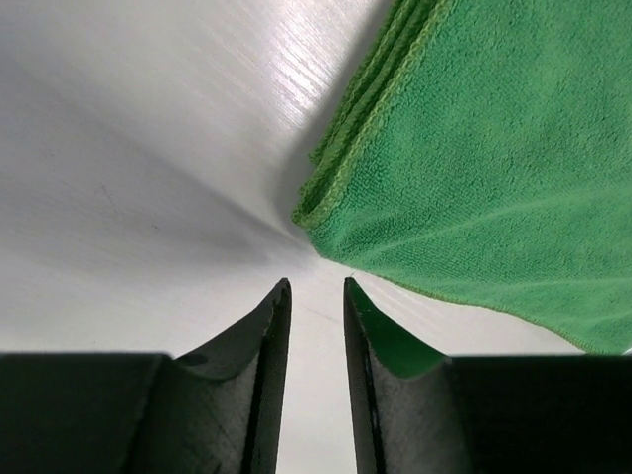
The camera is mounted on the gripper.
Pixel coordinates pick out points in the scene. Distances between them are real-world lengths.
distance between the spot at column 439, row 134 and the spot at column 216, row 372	10.8 centimeters
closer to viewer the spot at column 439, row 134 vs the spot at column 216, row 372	the spot at column 216, row 372
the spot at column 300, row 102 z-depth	12.6 centimeters
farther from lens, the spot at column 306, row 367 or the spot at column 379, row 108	the spot at column 306, row 367
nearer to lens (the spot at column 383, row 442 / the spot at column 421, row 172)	the spot at column 383, row 442
